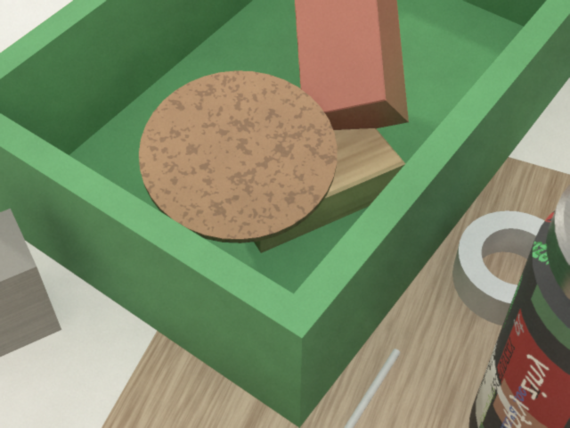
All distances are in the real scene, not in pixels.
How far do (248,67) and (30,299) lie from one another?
0.198 meters

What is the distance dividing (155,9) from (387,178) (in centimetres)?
15.4

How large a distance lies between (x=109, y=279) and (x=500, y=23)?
0.286m

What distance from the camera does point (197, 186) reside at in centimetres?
38.7

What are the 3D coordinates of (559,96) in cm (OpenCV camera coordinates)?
(15.5, -6.6, 49.1)

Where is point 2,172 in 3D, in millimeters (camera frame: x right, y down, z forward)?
(-125, -18, 386)

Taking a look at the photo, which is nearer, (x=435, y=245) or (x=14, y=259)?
(x=14, y=259)

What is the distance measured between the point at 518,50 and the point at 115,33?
0.653 ft

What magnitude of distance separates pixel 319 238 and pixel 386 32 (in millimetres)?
104

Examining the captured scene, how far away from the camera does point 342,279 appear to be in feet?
1.066

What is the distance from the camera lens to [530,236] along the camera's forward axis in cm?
41.0

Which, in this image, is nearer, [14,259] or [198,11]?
[14,259]

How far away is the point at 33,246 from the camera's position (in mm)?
428

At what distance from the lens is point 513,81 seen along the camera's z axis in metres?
0.390

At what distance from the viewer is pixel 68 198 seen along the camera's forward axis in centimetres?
35.8

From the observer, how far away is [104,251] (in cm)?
37.3

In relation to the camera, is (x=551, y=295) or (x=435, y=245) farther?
(x=435, y=245)

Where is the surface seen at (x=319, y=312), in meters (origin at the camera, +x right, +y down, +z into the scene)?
(0.012, 0.036, 0.316)

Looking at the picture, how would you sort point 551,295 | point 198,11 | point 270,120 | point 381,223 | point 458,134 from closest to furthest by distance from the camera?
1. point 551,295
2. point 381,223
3. point 458,134
4. point 270,120
5. point 198,11

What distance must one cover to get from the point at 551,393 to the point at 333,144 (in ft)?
0.530

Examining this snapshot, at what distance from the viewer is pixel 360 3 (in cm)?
41.4

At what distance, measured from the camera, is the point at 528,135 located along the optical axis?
473 millimetres

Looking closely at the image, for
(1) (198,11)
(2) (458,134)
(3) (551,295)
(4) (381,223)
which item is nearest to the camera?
(3) (551,295)
